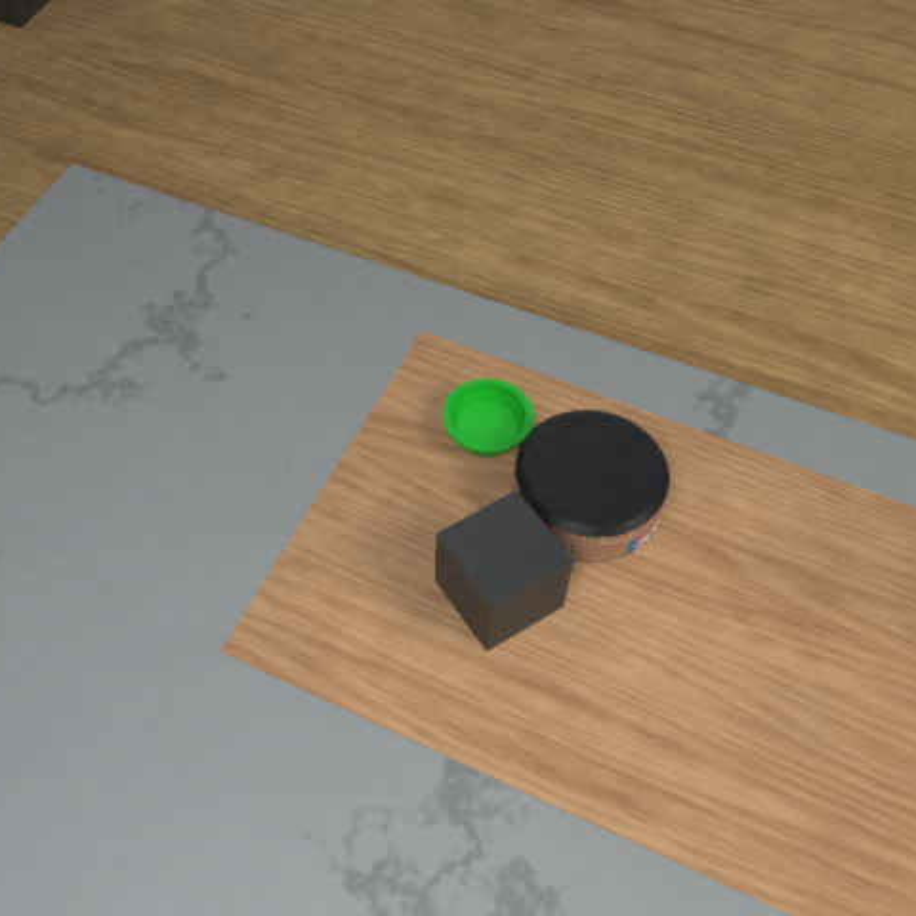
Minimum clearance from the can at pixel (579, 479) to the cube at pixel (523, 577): 0.8 centimeters
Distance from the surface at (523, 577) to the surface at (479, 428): 13.7 centimeters
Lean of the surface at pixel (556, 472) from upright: 90°
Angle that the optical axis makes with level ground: 55°
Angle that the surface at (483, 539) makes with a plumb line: 90°
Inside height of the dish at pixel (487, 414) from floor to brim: 1.2 centimeters
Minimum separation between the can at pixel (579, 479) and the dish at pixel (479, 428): 0.5 centimeters
